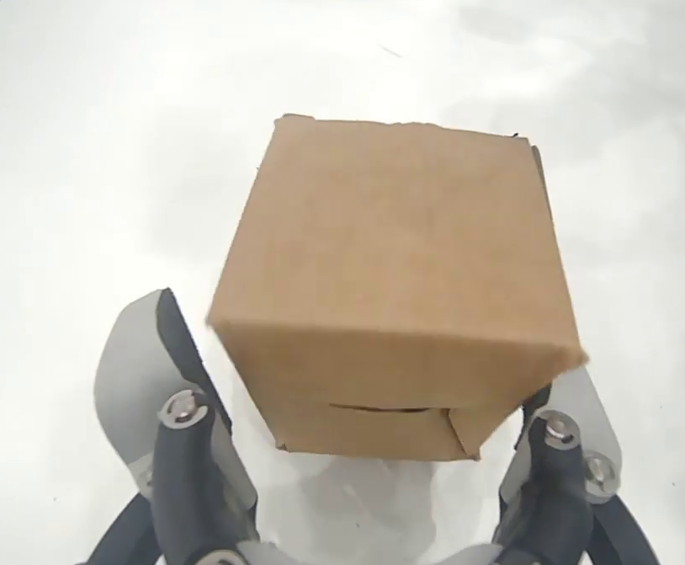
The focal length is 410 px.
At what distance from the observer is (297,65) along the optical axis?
0.874 ft

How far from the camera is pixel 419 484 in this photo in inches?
5.90

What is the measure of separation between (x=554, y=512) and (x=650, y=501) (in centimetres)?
13.0

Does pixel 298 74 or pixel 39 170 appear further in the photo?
pixel 298 74

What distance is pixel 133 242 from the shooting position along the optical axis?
20.4cm

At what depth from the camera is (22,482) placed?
15.2cm

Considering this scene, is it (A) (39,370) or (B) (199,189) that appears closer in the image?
(A) (39,370)

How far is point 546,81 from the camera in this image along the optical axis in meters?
0.263

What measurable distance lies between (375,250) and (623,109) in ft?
0.870

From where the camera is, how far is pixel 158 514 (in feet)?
0.224

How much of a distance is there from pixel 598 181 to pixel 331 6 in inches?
8.66

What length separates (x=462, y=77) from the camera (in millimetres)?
263

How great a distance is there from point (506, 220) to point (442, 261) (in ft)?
0.067

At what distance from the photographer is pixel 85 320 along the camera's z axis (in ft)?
0.605

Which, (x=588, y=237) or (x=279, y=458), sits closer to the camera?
(x=279, y=458)

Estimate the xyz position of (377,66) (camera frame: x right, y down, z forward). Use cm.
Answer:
(2.3, -13.9, 26.7)

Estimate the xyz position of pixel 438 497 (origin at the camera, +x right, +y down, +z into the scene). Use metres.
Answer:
(0.037, 0.083, 0.147)
